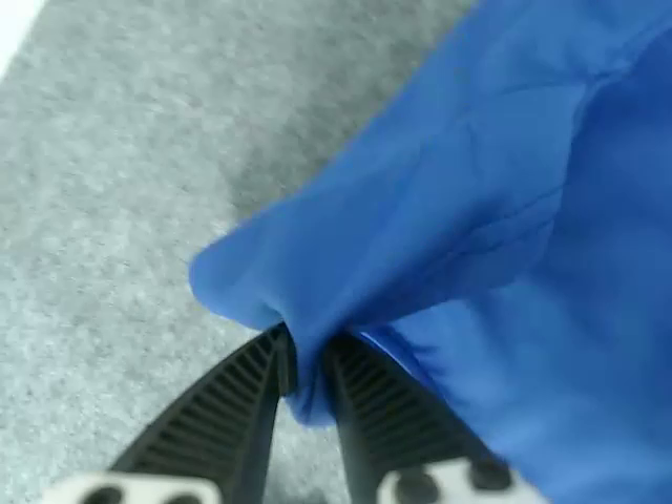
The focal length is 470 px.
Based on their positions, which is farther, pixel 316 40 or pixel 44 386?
pixel 44 386

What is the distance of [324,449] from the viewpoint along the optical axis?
0.233 metres

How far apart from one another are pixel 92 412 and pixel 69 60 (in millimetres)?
193

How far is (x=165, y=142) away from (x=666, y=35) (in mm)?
216

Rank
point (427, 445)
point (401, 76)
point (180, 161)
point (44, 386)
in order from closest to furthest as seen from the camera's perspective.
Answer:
point (427, 445) < point (401, 76) < point (180, 161) < point (44, 386)

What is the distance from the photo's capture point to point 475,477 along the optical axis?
0.075m

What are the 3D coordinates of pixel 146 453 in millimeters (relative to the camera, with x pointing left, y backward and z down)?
(33, -83, 35)

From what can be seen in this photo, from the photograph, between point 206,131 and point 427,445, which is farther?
point 206,131

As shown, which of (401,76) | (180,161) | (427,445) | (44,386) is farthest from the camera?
(44,386)

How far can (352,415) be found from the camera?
0.096 meters

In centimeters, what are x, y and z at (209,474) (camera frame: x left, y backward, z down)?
(2.1, -7.9, 3.7)

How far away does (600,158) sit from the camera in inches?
6.98

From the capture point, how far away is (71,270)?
264 millimetres

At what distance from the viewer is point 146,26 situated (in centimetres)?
23.7

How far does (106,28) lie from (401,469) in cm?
25.6

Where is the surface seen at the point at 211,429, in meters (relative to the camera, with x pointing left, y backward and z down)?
(0.023, -0.089, 0.033)

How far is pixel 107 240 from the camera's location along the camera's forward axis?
255 millimetres

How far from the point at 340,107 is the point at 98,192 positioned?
13.9 centimetres

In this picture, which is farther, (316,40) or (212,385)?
(316,40)

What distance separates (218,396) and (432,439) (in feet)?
0.144

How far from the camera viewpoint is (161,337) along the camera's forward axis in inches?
9.91

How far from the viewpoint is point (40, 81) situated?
25.8 centimetres

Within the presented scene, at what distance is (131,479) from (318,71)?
0.606ft
